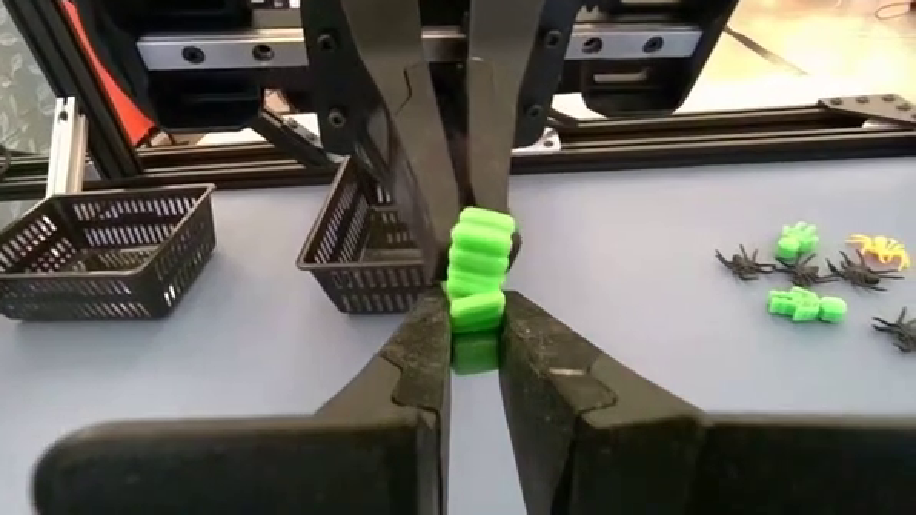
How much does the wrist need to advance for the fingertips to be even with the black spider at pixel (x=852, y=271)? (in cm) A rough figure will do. I'd say 18 cm.
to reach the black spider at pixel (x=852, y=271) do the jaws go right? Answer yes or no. Yes.
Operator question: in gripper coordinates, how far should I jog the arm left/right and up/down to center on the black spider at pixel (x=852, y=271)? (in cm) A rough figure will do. Move the gripper 25 cm to the right and 7 cm down.
